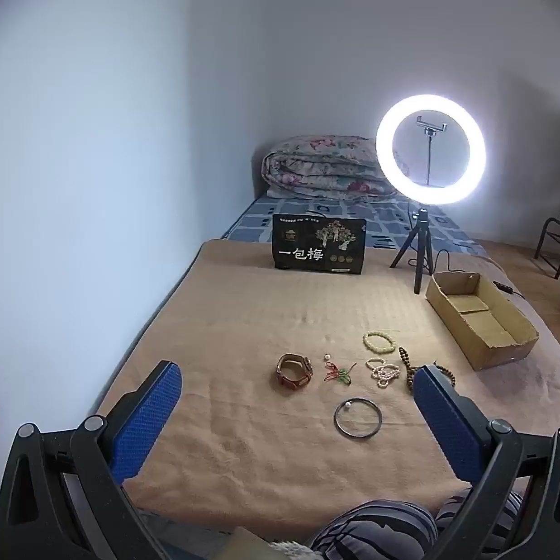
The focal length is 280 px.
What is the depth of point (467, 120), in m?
0.444
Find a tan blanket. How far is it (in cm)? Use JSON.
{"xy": [249, 316], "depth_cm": 56.7}
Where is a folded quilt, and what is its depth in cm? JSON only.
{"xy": [320, 168], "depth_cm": 129.1}
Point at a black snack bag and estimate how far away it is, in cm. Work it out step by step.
Location: (320, 247)
Endpoints: (271, 240), (365, 247)
Size in the image = sqrt((365 - 271)**2 + (247 - 240)**2) = 94 px
Physical size ~ 23.8 cm
Depth = focal length * physical size / size in the image = 280 * 23.8 / 94 = 70.9 cm
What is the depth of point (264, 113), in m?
1.348
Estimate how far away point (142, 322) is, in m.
0.528
